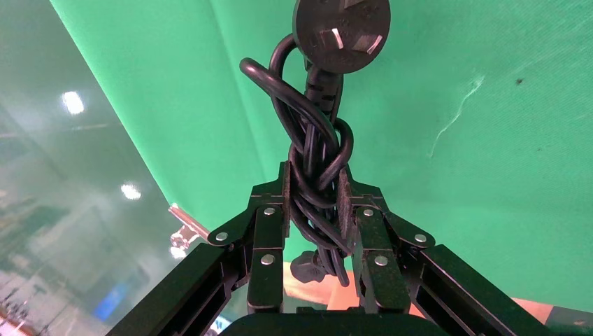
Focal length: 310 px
<question>Distance of the spot at x=182, y=68 relative to the spot at x=153, y=151? Answer in cm.</question>
<answer>about 11.1 cm</answer>
<question>Of the spot at x=182, y=68 and the spot at x=224, y=202, which has the smaller depth?</question>
<answer>the spot at x=182, y=68</answer>
<question>What's the z-distance of the spot at x=154, y=45 from the camera? Answer in cm.</question>
<answer>about 23.4 cm</answer>
